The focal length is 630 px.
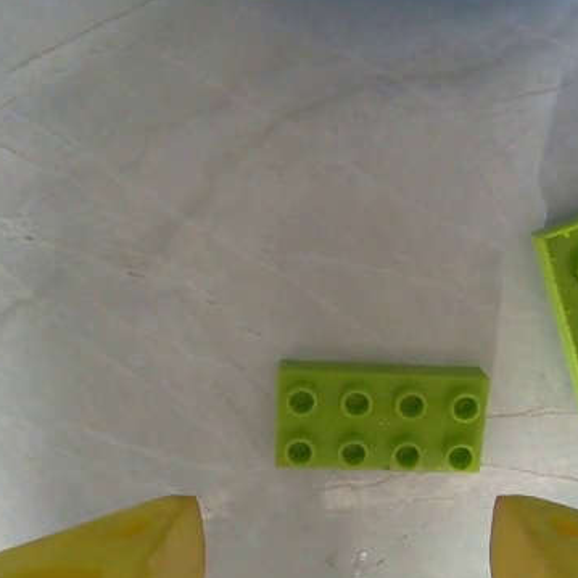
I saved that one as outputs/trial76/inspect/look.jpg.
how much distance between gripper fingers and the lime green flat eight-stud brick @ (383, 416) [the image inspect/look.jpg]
0.097m

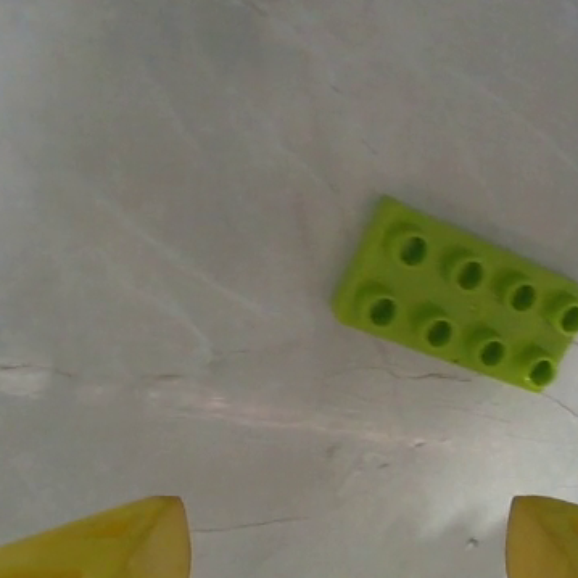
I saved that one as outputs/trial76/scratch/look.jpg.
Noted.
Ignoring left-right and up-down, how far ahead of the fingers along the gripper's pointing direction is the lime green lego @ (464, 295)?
0.071m

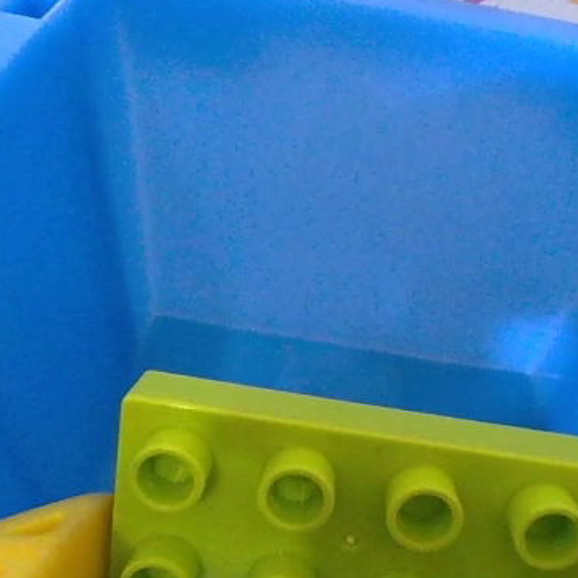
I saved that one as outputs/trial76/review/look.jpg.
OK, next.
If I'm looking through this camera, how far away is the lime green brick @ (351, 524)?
0.083m

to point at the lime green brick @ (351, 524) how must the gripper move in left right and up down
right 0.000m / up 0.009m

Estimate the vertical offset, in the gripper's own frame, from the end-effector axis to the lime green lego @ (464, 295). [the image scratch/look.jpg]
up 0.003m

